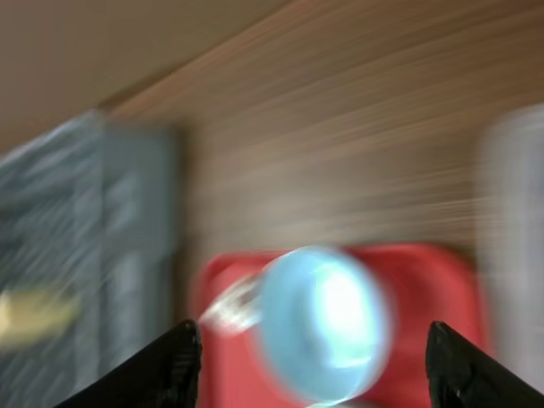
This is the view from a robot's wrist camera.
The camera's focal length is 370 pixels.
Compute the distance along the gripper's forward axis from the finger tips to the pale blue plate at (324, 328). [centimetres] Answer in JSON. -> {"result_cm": 18.2}
